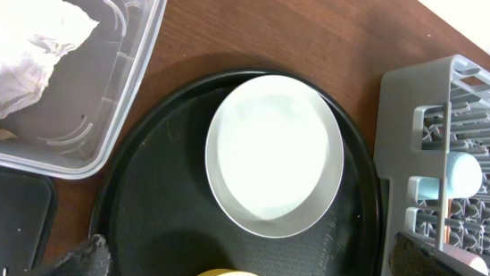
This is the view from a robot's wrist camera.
1. sideways move needed to align with the white napkin located at (20,39)?
Left 18.0 centimeters.
2. Tell me the distance between the camera and the white napkin located at (20,39).
22.2 centimeters.
3. Which one, up or down in the camera frame, makes the tool point straight at the white napkin located at (20,39)?
Up.
